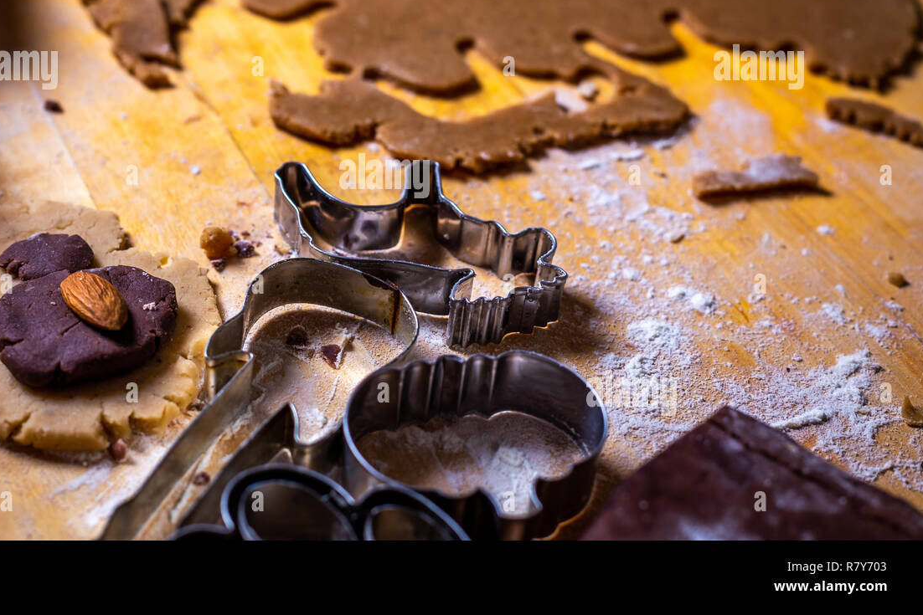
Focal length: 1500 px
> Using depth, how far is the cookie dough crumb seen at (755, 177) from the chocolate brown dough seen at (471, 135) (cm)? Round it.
distance from the cookie dough crumb seen at (755, 177) to the chocolate brown dough seen at (471, 135) is roughly 9 centimeters
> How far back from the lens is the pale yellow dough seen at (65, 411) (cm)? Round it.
The depth of the pale yellow dough seen at (65, 411) is 35 centimeters.
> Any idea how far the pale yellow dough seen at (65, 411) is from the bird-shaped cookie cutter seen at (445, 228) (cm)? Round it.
The distance of the pale yellow dough seen at (65, 411) from the bird-shaped cookie cutter seen at (445, 228) is about 12 centimeters.
